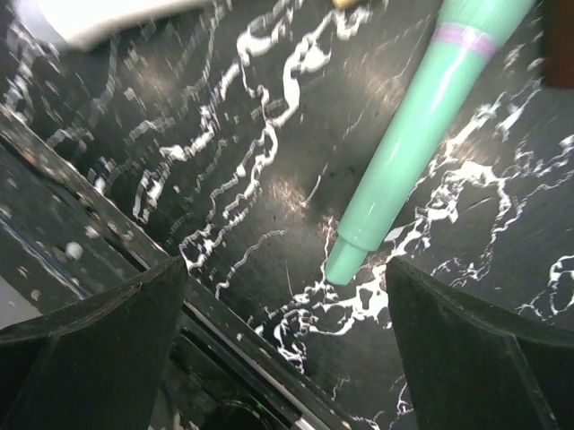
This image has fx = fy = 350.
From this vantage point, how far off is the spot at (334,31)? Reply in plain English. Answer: Maybe 240 mm.
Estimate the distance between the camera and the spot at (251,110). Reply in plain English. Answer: Depth: 265 mm.
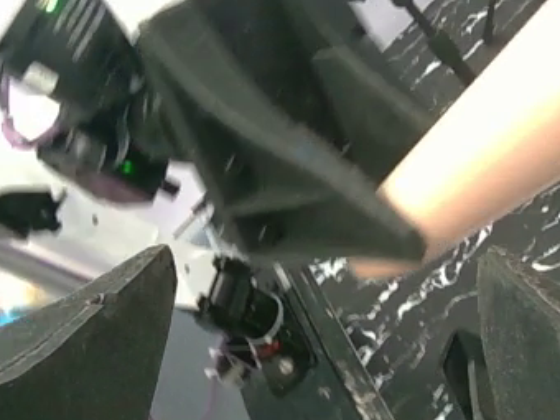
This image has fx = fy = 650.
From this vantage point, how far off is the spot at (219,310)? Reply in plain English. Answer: Maybe 736 mm.
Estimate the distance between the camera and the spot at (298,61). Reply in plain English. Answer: Depth: 258 mm.
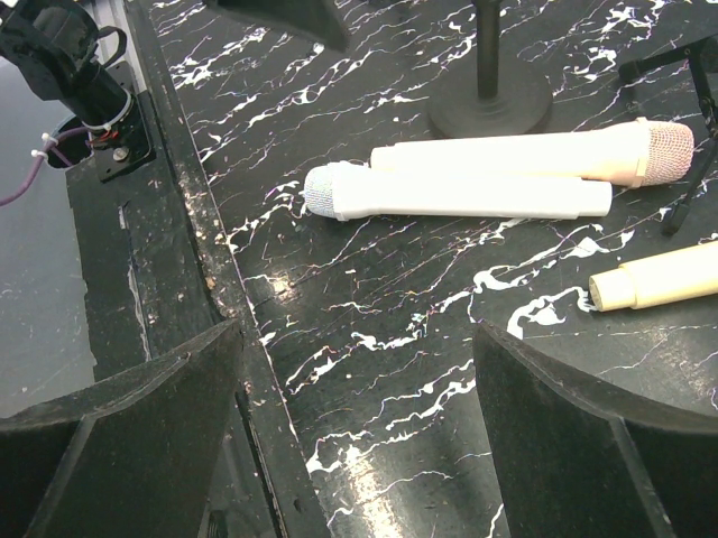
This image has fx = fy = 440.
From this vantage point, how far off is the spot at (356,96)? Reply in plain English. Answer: Maybe 450 mm.
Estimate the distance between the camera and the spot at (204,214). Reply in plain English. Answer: Depth: 446 mm.
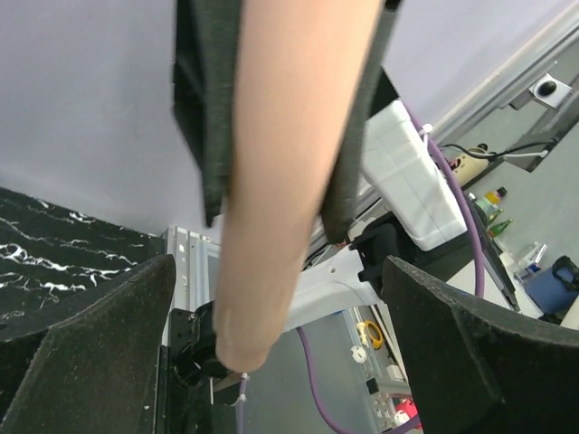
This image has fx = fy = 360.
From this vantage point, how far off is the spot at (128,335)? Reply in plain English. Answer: Maybe 103 mm.
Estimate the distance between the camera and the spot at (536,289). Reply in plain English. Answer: Depth: 2288 mm.
